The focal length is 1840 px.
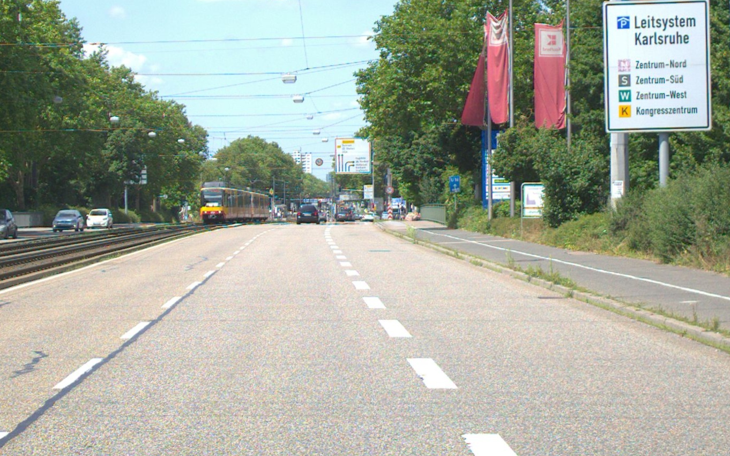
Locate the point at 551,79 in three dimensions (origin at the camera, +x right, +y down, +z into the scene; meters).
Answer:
(7.94, -6.28, 78.57)

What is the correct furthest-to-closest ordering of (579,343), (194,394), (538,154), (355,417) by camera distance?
(538,154) → (579,343) → (194,394) → (355,417)

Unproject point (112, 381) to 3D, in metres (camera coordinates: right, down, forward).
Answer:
(-2.07, 1.25, 14.96)

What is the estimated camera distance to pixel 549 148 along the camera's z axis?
67690mm

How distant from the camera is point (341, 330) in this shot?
2059cm

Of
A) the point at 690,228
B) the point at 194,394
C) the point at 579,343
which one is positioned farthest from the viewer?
the point at 690,228

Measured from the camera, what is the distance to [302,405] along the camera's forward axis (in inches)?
525

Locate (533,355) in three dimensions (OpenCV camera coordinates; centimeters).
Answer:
(160, 121, 1759)

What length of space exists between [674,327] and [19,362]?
8.35 meters

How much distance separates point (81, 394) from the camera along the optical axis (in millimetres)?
13964

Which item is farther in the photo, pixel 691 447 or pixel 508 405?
pixel 508 405

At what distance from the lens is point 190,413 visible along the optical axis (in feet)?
42.1

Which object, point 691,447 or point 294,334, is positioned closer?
point 691,447

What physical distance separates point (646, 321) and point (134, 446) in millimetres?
12483

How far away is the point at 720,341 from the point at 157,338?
6.01 m

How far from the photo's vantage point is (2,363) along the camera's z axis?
1651cm

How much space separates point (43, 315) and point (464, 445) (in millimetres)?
12941

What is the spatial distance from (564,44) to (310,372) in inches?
2519

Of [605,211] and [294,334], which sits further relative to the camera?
[605,211]

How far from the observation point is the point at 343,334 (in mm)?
20213

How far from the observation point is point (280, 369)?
52.8 feet

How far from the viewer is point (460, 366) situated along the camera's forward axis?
16.5 metres

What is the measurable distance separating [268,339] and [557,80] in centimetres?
6036
